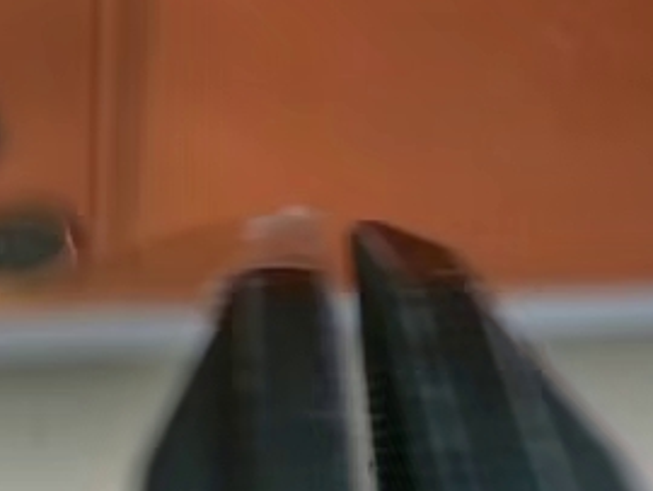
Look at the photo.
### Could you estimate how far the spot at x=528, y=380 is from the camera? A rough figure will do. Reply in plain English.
About 71 millimeters from the camera.

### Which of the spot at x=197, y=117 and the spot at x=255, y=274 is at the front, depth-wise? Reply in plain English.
The spot at x=255, y=274, by the look of it.

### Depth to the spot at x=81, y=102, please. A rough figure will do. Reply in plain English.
I'd estimate 100 millimeters.

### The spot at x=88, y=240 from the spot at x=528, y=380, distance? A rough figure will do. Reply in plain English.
Approximately 64 millimeters.

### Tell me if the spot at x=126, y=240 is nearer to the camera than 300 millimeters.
yes

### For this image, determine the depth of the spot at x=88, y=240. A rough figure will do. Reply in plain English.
That's 117 millimeters.

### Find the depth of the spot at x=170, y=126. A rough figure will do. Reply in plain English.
It's roughly 105 millimeters from the lens.

